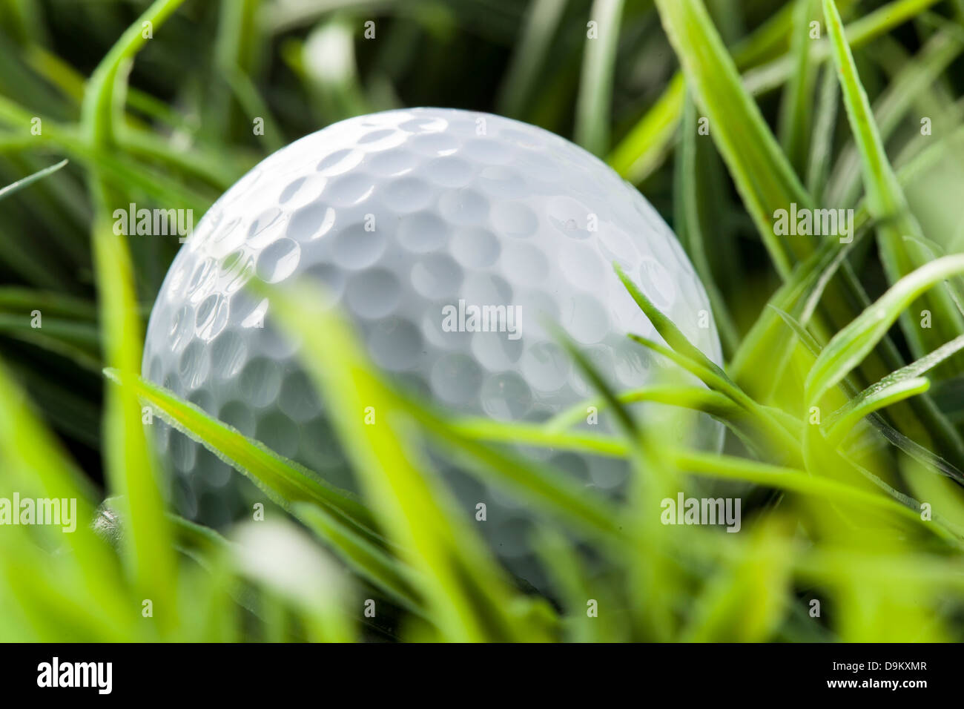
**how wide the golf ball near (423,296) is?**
4.3 cm

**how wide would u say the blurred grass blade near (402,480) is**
0.4 cm

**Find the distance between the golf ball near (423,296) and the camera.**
9.7 cm

